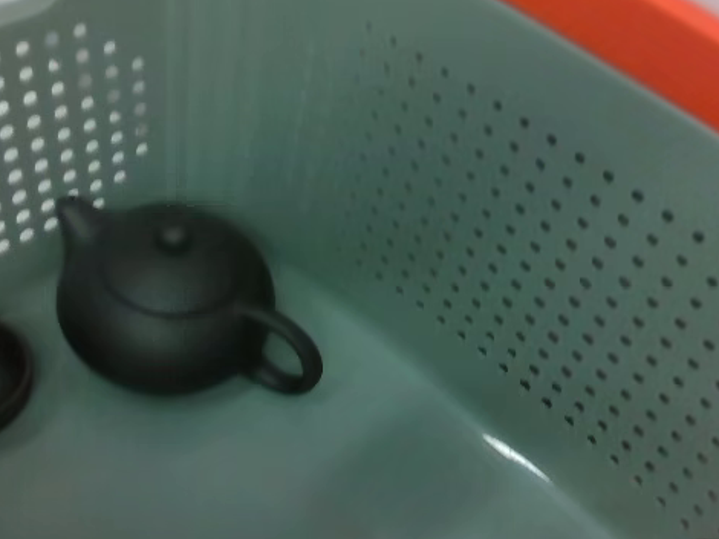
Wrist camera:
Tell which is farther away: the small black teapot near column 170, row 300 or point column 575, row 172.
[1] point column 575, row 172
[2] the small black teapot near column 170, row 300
[2]

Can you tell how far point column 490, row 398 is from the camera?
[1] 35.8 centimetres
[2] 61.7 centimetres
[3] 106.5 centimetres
[1]

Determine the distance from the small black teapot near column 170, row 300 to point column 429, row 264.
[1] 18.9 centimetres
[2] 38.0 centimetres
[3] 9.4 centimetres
[3]

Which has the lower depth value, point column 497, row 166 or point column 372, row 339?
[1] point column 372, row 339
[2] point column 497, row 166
[2]

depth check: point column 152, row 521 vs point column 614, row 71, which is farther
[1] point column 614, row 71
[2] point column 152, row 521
[2]

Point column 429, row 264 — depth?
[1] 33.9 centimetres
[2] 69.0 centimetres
[1]

